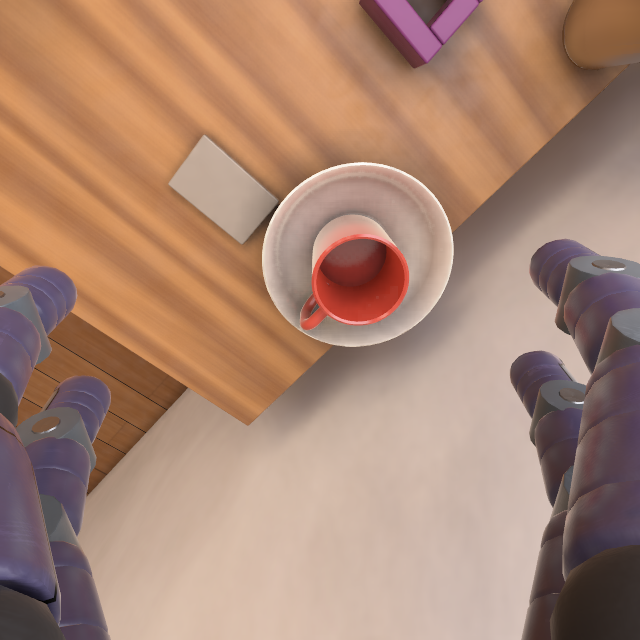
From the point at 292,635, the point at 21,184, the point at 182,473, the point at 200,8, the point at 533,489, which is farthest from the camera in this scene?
the point at 182,473

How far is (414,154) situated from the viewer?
39.7 centimetres

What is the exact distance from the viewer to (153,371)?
4.648 feet

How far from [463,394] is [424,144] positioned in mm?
240

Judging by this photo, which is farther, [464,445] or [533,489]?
[464,445]

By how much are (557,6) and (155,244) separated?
0.422 meters

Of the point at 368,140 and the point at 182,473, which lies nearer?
the point at 368,140

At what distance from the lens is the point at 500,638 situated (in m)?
0.243

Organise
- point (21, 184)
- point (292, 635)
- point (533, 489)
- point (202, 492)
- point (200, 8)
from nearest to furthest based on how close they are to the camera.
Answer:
point (533, 489)
point (200, 8)
point (292, 635)
point (21, 184)
point (202, 492)

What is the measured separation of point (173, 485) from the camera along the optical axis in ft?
2.943

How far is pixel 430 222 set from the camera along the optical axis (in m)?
0.395

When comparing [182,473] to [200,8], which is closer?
[200,8]

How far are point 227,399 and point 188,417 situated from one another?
72.7cm

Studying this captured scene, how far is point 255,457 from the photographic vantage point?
0.662 m

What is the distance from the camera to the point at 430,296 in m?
0.414

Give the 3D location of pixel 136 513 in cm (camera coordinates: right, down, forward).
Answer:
(-43.5, 45.9, 98.2)

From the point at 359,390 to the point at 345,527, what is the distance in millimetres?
180

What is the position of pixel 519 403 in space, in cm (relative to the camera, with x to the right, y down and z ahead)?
(16.2, 6.8, 33.6)

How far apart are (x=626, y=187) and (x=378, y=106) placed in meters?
0.249

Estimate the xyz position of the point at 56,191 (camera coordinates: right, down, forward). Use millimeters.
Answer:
(-256, -125, 403)

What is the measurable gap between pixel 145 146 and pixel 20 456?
0.388 metres

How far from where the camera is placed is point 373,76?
0.367 m

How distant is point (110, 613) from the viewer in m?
0.724
